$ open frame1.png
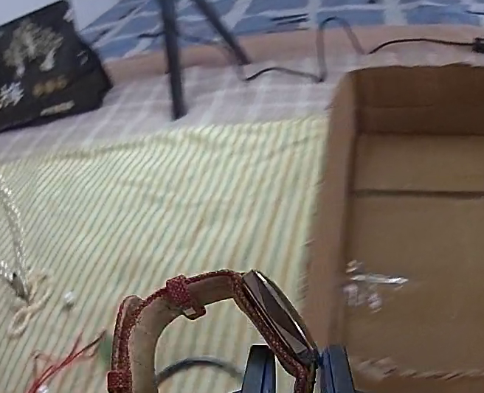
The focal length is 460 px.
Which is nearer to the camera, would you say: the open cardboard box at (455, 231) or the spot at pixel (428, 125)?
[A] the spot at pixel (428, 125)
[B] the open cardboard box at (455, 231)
[B] the open cardboard box at (455, 231)

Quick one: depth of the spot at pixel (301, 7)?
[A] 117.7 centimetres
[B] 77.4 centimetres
[B] 77.4 centimetres

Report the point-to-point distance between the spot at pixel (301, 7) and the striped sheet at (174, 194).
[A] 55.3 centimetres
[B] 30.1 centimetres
[A] 55.3 centimetres

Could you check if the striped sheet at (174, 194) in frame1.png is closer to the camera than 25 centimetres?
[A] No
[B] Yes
[A] No

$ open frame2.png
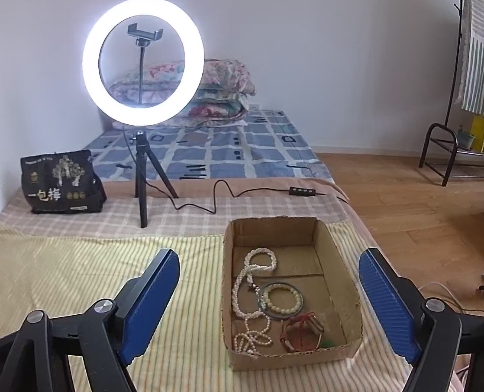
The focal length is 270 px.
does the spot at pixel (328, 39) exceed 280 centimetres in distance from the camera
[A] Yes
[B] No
[B] No

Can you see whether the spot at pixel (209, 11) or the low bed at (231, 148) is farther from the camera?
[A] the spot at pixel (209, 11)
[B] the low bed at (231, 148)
[A] the spot at pixel (209, 11)

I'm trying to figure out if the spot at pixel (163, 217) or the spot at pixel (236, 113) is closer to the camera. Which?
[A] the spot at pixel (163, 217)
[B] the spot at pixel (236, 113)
[A] the spot at pixel (163, 217)

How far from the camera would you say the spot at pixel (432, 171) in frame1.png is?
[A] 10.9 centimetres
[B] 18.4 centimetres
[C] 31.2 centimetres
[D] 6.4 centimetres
[C] 31.2 centimetres

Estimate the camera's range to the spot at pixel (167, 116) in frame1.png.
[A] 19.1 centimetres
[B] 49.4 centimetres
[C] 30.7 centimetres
[B] 49.4 centimetres

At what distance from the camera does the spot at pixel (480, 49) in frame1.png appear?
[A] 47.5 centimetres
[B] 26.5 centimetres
[A] 47.5 centimetres

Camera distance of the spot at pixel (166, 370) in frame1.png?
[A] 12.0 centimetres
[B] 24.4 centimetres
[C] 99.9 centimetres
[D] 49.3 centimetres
[B] 24.4 centimetres

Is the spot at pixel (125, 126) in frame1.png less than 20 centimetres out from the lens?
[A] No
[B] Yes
[A] No

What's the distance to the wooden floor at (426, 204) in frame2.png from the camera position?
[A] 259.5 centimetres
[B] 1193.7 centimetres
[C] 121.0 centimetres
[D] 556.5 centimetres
[C] 121.0 centimetres

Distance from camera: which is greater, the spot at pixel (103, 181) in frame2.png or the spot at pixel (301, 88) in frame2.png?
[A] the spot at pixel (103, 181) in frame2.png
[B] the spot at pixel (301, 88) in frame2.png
[B] the spot at pixel (301, 88) in frame2.png

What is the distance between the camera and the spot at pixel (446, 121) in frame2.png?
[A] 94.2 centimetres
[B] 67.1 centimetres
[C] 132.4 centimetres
[C] 132.4 centimetres

